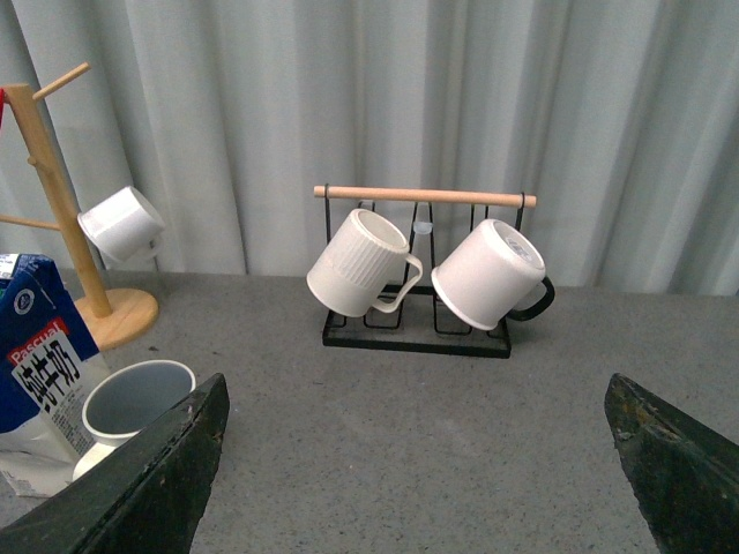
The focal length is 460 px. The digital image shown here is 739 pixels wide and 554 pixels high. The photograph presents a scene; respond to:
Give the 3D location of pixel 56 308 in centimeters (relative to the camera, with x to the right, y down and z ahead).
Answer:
(-23.2, 1.9, 33.6)

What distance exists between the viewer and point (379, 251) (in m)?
0.470

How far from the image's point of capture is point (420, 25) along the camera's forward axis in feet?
1.706

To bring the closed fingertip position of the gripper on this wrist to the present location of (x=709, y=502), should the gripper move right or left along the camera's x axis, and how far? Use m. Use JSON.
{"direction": "right", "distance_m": 0.046}

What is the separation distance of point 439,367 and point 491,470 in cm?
14.1

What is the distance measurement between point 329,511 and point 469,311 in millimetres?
235

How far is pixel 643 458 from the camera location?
8.6cm

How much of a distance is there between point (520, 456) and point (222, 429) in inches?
15.27

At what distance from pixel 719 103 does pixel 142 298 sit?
77.1 centimetres

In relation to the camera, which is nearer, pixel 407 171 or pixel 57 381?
pixel 57 381

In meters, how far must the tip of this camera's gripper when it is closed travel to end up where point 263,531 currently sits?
0.325

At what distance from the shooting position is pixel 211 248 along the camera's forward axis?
2.265 feet

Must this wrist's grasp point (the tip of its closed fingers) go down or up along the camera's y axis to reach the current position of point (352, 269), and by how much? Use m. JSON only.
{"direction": "up", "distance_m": 0.036}

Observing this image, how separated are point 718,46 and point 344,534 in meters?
0.649

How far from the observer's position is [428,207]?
21.85 inches

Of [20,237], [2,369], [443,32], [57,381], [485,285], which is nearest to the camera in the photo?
[2,369]

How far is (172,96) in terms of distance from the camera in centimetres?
56.0

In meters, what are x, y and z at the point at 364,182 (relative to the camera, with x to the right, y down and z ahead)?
(-0.008, -0.140, 0.648)

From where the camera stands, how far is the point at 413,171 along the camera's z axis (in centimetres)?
61.3

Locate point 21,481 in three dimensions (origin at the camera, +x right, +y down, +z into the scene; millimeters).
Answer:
(-290, 165, 378)

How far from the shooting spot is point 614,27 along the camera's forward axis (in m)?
0.523

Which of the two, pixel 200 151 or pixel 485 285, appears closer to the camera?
pixel 485 285

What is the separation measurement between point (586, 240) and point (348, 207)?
1.153 feet

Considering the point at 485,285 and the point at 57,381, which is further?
the point at 485,285

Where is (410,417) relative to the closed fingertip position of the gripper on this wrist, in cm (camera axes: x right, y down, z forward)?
(3.2, 11.3, 36.1)

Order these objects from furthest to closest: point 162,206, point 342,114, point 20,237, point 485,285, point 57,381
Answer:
point 20,237, point 162,206, point 342,114, point 485,285, point 57,381

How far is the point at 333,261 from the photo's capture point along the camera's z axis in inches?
19.36
